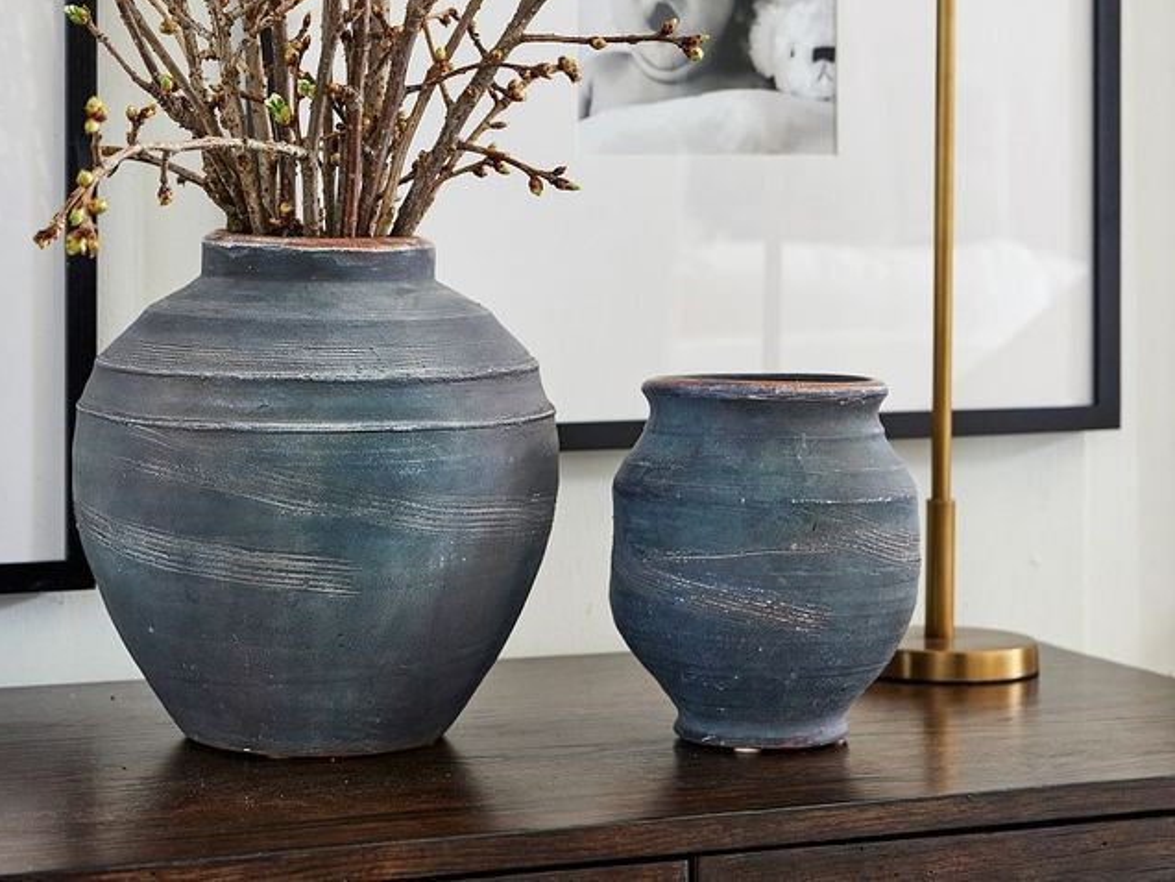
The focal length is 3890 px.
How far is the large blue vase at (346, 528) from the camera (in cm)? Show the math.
Edge pixels: (303, 238), (303, 758)
True size ≈ 31.5 cm
Size in pixels = 758 - 238 = 520 px
Depth = focal length * true size / size in pixels = 3890 * 31.5 / 520 = 235.6 cm
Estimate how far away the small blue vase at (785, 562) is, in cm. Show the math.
Edge pixels: (764, 374), (764, 750)
True size ≈ 23.3 cm
Size in pixels = 750 - 374 = 376 px
Depth = focal length * true size / size in pixels = 3890 * 23.3 / 376 = 241.1 cm
